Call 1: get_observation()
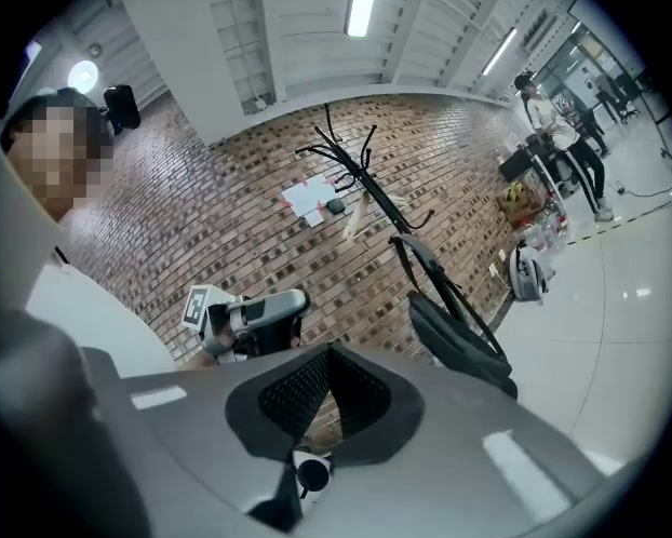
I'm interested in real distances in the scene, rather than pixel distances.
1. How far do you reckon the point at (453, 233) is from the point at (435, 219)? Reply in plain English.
distance from the point at (453, 233) to the point at (435, 219) is roughly 18.3 cm
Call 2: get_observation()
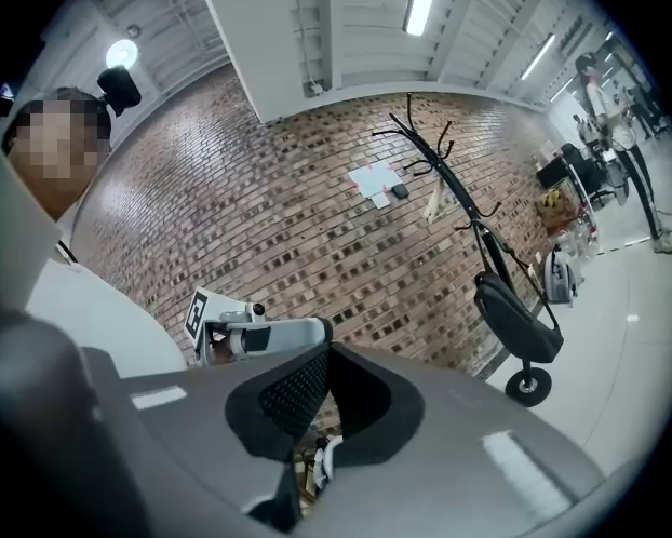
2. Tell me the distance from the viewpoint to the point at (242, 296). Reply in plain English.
The point at (242, 296) has a depth from the camera of 84.6 cm.
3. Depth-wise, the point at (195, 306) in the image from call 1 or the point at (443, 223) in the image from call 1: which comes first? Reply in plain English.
Out of the point at (195, 306) in the image from call 1 and the point at (443, 223) in the image from call 1, closest to the camera is the point at (195, 306) in the image from call 1.
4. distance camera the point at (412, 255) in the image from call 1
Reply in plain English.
Relative to the camera, the point at (412, 255) in the image from call 1 sits at a depth of 96.3 cm.
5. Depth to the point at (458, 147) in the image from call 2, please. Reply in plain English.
From the lens, the point at (458, 147) in the image from call 2 is about 99.8 cm away.
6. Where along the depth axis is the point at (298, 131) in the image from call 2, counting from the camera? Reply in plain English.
The scene depth at the point at (298, 131) in the image from call 2 is 99.2 cm.
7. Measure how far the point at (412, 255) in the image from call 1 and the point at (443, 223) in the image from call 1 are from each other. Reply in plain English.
The vector from the point at (412, 255) in the image from call 1 to the point at (443, 223) in the image from call 1 has a length of 38.4 cm.
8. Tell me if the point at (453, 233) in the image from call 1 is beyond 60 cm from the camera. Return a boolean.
True
